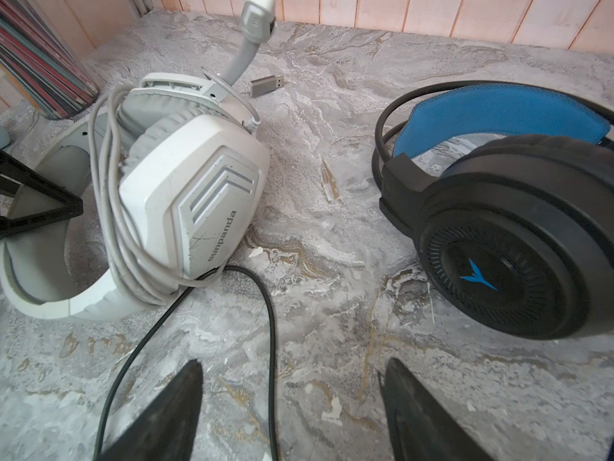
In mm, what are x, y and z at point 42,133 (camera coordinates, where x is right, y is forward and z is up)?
(-363, 326, 125)

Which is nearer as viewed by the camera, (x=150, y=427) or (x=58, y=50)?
(x=150, y=427)

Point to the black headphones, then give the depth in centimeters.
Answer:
(519, 239), 11.7 centimeters

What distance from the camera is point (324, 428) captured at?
15.6cm

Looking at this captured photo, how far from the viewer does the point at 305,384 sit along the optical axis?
6.58 inches

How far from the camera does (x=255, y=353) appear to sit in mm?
178

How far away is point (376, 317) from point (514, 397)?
84mm

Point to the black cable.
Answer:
(271, 320)

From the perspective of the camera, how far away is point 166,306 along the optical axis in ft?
0.645

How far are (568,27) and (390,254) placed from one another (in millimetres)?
392

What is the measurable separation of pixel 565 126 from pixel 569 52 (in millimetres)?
163

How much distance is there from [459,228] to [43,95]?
48.8 cm

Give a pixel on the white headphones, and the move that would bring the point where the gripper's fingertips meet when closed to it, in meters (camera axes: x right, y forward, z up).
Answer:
(196, 188), offset (-0.055, 0.044, 0.071)

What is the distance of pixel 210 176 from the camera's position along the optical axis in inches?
5.61

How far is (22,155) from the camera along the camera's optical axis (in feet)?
1.003

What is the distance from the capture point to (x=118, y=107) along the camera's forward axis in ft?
0.574

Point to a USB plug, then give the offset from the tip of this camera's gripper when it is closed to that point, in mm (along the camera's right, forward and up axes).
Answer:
(267,85), offset (-45, 232, 224)

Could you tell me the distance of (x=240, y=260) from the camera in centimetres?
21.3

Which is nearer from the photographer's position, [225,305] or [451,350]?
[451,350]

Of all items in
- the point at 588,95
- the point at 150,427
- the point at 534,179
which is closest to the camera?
the point at 150,427

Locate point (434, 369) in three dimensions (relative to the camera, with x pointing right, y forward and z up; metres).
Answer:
(0.079, 0.168, -0.082)
